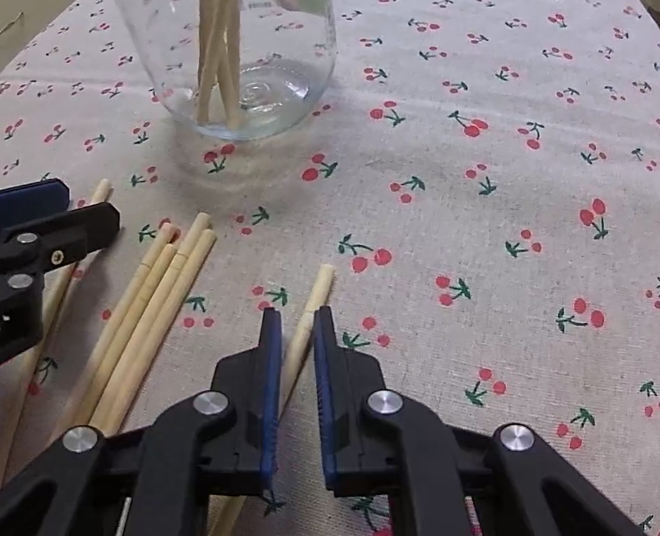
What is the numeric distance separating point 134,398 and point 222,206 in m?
0.081

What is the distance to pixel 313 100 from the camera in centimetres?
17.9

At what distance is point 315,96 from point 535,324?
132mm

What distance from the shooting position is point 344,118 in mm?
178

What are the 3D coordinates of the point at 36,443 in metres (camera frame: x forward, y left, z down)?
(0.117, 0.104, 0.068)

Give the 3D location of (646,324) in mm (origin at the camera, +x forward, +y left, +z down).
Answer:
(119, -114, 24)

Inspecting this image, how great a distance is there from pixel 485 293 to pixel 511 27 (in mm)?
173

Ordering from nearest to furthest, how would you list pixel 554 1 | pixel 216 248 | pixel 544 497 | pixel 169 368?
pixel 544 497 < pixel 169 368 < pixel 216 248 < pixel 554 1

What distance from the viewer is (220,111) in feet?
0.527

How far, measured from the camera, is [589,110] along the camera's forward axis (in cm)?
16.9

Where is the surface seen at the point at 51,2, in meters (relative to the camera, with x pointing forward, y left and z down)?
(0.881, 0.844, -0.789)

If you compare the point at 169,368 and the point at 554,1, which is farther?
the point at 554,1

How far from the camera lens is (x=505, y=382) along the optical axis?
0.120 metres

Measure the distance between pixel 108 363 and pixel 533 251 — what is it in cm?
15.5

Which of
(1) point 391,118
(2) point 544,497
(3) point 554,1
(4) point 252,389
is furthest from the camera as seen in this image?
(3) point 554,1

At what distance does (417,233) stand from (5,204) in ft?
0.540

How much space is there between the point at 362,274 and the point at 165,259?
7.2 centimetres

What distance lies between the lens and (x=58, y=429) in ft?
0.387

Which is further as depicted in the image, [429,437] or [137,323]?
[137,323]

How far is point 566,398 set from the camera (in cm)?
11.4

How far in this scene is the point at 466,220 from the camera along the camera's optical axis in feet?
0.489

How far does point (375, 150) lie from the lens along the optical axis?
167 millimetres
